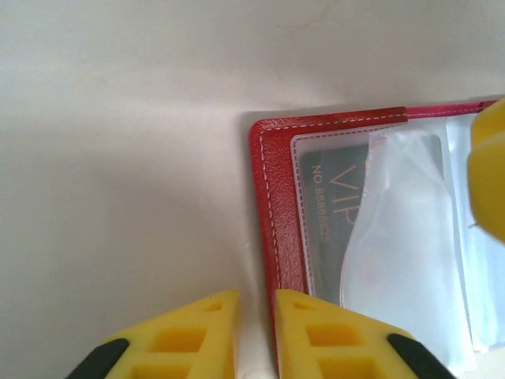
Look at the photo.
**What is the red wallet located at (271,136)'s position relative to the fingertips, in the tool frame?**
Go 0.4 cm to the right, 4.5 cm up and 2.6 cm forward.

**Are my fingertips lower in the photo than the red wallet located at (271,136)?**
Yes.

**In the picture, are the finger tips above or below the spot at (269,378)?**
The finger tips appear above the spot at (269,378) in the picture.

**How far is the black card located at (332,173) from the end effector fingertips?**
roughly 4.8 cm

